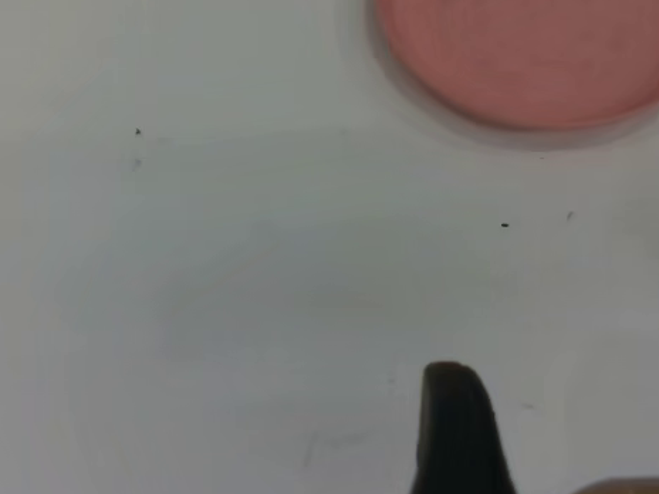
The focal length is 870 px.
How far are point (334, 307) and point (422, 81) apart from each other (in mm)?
144

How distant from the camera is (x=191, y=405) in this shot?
429mm

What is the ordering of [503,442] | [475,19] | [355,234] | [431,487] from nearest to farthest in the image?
[431,487]
[503,442]
[355,234]
[475,19]

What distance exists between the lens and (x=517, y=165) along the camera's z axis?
48.5 cm

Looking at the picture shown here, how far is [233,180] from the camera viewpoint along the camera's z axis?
1.575ft

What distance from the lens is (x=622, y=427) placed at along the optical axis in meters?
0.43

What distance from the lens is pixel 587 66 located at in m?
0.51

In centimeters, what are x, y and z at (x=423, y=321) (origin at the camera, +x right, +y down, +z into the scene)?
(4.8, 3.8, 44.7)

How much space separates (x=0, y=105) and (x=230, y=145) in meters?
0.14

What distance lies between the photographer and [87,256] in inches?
18.12

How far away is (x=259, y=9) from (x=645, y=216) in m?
0.25

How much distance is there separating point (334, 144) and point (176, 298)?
125mm

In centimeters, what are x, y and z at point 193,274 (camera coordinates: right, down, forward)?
(-7.2, 1.5, 45.7)

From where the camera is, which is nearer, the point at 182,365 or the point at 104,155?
the point at 182,365

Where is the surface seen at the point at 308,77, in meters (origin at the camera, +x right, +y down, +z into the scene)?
(-0.012, -0.100, 0.509)

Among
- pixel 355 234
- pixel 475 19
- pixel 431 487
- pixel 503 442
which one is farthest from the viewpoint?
pixel 475 19

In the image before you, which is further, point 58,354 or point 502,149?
point 502,149

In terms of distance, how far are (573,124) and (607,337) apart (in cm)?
11.9

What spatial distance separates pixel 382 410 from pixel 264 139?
167mm

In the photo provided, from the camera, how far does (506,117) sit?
0.49 meters

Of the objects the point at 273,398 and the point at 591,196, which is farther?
the point at 591,196

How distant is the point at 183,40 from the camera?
51.9 cm

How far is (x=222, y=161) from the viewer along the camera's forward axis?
0.48 metres
